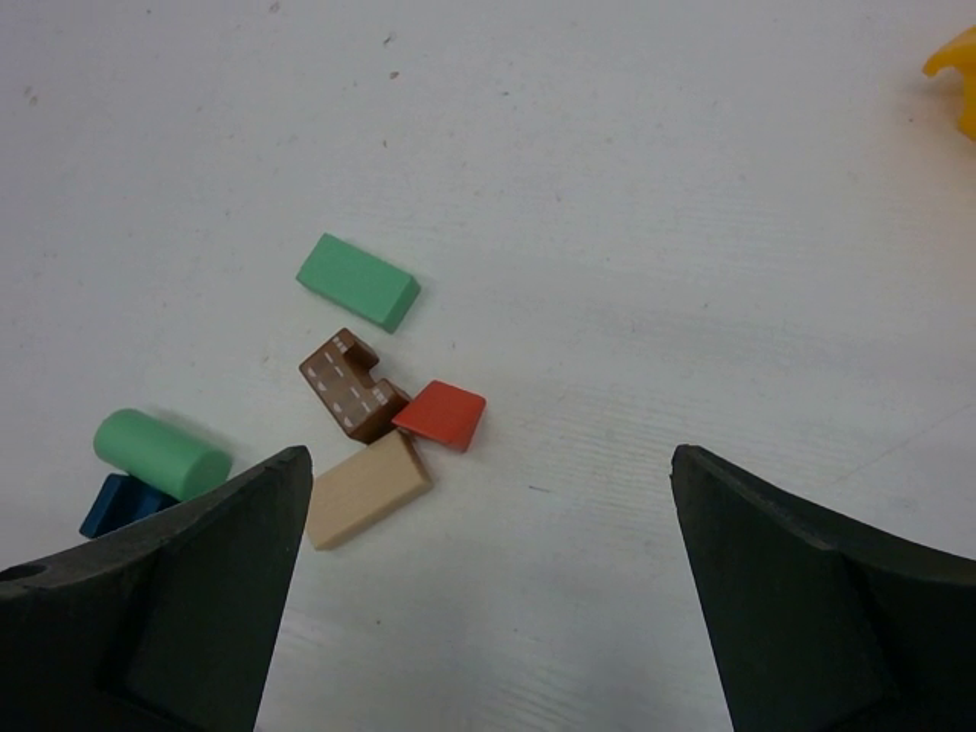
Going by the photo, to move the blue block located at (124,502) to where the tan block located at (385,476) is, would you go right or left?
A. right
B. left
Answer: A
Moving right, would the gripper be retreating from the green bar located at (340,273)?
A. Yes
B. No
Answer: A
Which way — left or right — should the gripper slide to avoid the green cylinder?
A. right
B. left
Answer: A
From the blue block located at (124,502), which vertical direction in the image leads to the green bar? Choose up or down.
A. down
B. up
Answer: B
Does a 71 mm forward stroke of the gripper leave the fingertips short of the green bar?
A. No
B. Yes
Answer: B
